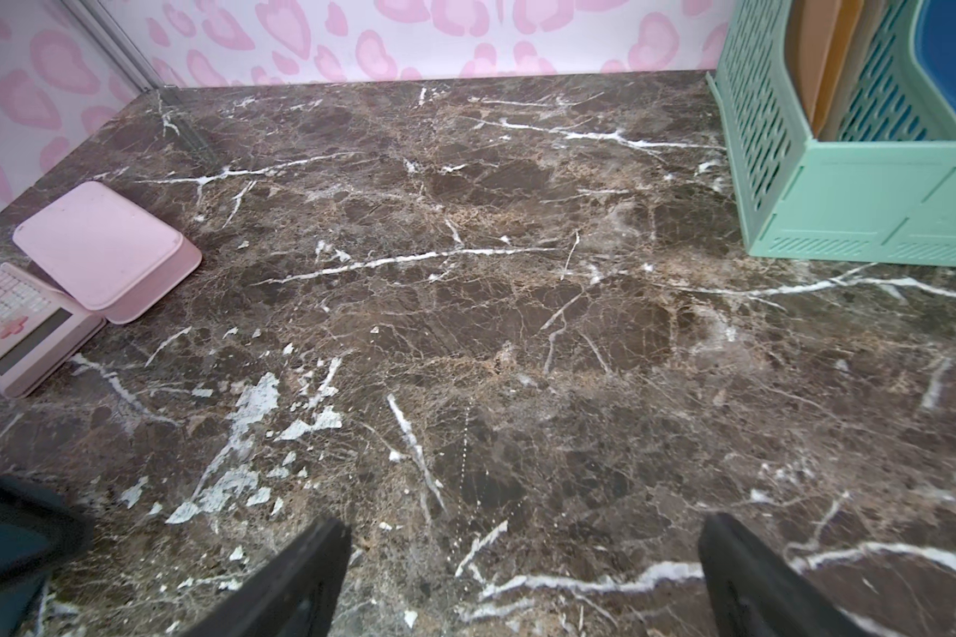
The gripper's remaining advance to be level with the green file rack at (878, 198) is 18.4 centimeters.
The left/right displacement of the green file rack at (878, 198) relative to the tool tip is 22.9 centimeters right.
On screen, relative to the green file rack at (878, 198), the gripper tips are lower.
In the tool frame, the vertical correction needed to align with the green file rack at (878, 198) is 5.2 centimeters up.
